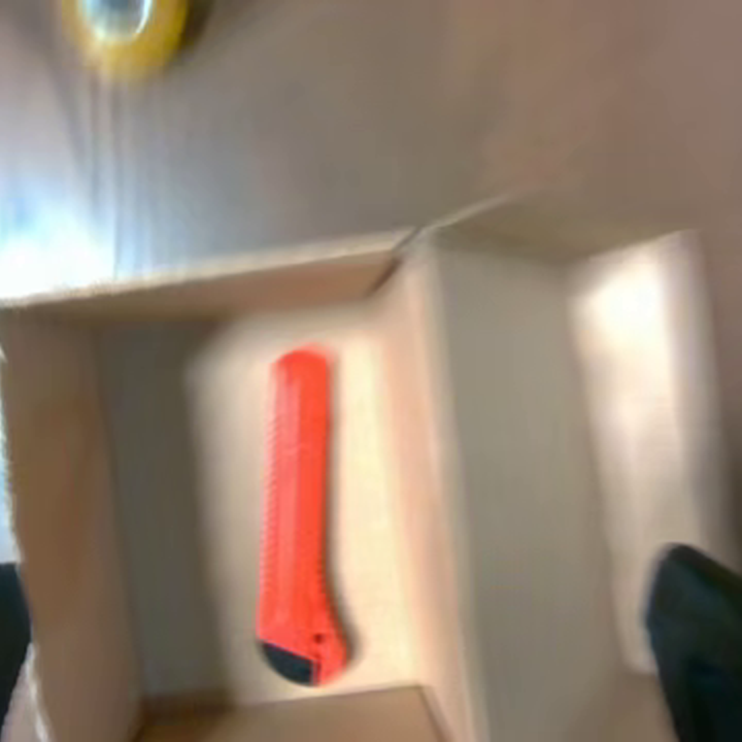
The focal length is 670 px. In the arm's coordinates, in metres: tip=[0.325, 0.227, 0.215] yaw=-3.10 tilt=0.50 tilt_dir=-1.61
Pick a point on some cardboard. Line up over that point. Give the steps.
Cardboard: pixel (483, 580)
Going straight down, the gripper lands at: (300, 473)
Offset right in the picture ≈ 0.065 m
Offset up in the picture ≈ -0.031 m
Picture right, in the arm's axes = (cos(yaw), sin(yaw)) = (cos(-3.10), sin(-3.10)) = (-0.999, -0.042)
Picture up, in the arm's axes = (-sin(yaw), cos(yaw)) = (0.042, -0.999)
Move = offset right · picture right + offset up · picture up = 0.065 · (-0.999, -0.042) + (-0.031) · (0.042, -0.999) = (-0.066, 0.028) m
Target = tip + move = (0.325, 0.227) + (-0.066, 0.028) = (0.259, 0.255) m
Length of the move = √((-0.066)² + 0.028²) = 0.072 m
Lined up before the move (within 0.02 m)? 0.072 ≥ 0.02, so no
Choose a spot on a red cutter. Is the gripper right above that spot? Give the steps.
Red cutter: pixel (299, 635)
Going straight down, the gripper lands at: (300, 473)
Offset right in the picture ≈ 0.001 m
Offset up in the picture ≈ -0.077 m
Picture right, in the arm's axes = (cos(yaw), sin(yaw)) = (cos(-3.10), sin(-3.10)) = (-0.999, -0.042)
Picture up, in the arm's axes = (-sin(yaw), cos(yaw)) = (0.042, -0.999)
Move = offset right · picture right + offset up · picture up = 0.001 · (-0.999, -0.042) + (-0.077) · (0.042, -0.999) = (-0.004, 0.077) m
Target = tip + move = (0.325, 0.227) + (-0.004, 0.077) = (0.321, 0.304) m
Length of the move = √((-0.004)² + 0.077²) = 0.077 m
Lined up (within 0.02 m)? 0.077 ≥ 0.02, so no
